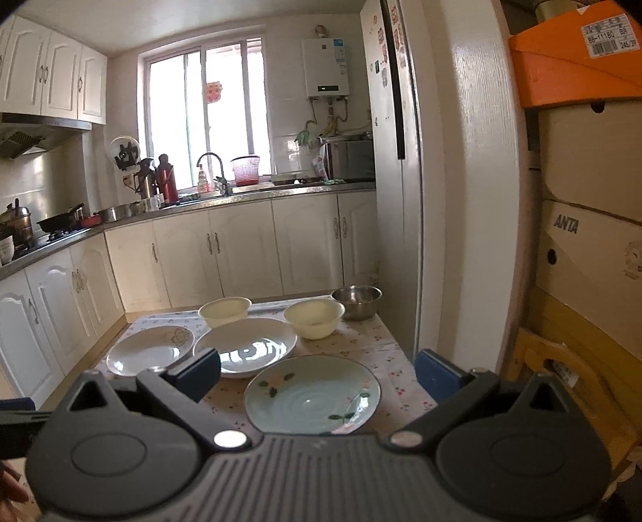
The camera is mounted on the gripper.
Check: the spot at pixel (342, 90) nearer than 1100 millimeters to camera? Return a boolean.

False

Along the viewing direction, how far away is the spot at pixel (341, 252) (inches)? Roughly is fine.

68 inches

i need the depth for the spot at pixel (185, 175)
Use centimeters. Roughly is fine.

206 centimeters

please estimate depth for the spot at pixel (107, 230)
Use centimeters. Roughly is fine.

154 centimeters

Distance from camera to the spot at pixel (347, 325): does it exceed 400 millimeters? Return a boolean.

True

